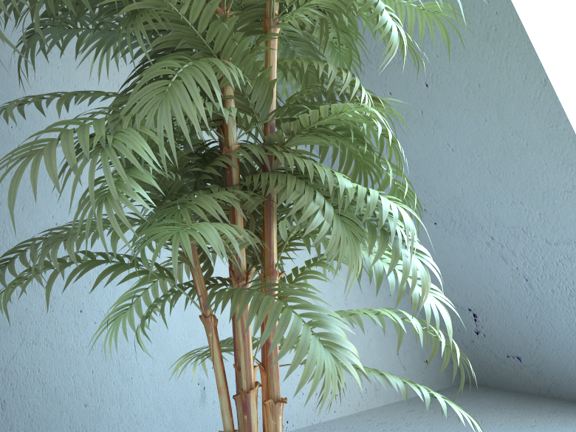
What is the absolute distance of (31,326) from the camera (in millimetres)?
2060

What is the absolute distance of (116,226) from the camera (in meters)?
0.89

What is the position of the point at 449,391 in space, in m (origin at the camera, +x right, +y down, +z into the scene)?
(0.76, 0.82, 3.07)

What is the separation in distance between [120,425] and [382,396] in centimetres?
120

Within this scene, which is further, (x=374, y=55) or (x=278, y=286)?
(x=374, y=55)

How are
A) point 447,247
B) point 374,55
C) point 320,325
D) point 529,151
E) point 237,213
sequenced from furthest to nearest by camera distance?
1. point 447,247
2. point 374,55
3. point 529,151
4. point 237,213
5. point 320,325

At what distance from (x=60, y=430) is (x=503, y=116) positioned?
171cm

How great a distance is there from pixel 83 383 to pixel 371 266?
55.3 inches

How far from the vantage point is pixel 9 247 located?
2.04m

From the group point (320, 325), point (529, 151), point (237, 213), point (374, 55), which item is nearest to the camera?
point (320, 325)

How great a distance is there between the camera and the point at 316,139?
1297 millimetres

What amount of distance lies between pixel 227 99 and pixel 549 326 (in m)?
1.85

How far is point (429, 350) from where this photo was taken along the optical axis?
3085 mm

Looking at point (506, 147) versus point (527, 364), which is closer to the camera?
point (506, 147)

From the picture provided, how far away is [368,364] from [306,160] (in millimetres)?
1884

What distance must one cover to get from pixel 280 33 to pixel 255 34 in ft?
0.29

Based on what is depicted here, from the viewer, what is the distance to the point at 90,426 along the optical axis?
2.14 m

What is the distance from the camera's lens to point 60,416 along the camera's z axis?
6.86 ft

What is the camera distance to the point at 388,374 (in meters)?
1.23

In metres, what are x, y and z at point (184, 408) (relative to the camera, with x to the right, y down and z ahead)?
(-0.37, 0.69, 2.34)

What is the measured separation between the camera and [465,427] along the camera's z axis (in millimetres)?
2492

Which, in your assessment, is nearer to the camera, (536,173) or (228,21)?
(228,21)

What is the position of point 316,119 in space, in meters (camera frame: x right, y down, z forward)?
(0.05, -0.18, 1.21)
